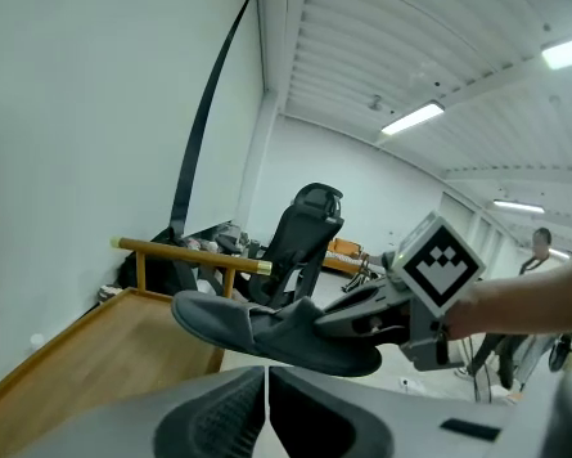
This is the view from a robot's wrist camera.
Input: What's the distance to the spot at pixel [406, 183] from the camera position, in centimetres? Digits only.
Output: 407.5
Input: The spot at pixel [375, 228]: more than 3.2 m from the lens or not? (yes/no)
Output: yes
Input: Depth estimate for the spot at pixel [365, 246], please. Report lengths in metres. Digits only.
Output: 4.117
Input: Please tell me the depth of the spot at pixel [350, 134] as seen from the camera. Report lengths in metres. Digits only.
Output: 3.788
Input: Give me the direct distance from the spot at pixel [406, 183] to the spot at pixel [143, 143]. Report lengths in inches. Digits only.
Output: 188.4
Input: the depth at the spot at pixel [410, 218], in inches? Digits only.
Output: 162.7
